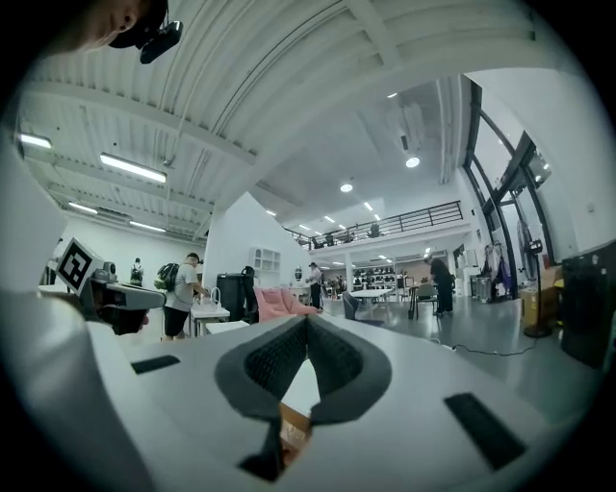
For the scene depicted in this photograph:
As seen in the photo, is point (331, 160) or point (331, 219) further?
point (331, 219)

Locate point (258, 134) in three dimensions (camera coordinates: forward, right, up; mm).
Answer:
(1390, -574, 1267)

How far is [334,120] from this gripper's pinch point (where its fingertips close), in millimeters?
1519

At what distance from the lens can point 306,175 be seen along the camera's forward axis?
20.286 feet

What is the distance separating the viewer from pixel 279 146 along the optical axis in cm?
135.5

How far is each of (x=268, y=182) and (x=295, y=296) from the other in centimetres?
534.6

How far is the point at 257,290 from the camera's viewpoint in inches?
69.73

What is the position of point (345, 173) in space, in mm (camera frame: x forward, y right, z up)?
(5969, 1632, 3125)

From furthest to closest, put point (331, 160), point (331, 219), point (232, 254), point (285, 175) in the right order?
point (331, 219), point (285, 175), point (331, 160), point (232, 254)

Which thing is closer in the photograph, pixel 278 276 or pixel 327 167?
pixel 278 276

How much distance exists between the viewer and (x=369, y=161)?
17.181 feet

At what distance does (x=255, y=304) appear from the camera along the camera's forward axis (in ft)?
6.314

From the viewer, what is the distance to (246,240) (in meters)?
3.740

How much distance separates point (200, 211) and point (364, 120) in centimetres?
543.5

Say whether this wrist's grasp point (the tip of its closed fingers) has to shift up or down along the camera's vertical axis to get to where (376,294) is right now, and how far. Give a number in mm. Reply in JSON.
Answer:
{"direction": "down", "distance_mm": 667}

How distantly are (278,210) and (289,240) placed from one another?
4.629 m

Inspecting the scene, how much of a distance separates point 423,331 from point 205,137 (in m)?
4.084

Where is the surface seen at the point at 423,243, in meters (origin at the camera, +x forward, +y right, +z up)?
(5.183, 4.885, 0.004)

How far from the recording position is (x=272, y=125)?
4.252 feet

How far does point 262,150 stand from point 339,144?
4221mm

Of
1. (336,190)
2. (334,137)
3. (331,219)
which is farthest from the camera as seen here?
(331,219)

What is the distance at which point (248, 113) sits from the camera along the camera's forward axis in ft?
3.704

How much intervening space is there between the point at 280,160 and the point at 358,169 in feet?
17.507

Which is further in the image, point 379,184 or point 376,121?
point 379,184

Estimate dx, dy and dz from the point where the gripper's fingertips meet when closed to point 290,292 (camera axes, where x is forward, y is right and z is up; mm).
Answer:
(2032, -268, -695)

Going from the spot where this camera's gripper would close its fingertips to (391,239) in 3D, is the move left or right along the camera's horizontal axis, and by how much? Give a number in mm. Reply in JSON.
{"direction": "right", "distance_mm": 3391}

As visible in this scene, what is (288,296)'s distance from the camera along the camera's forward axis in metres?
2.071
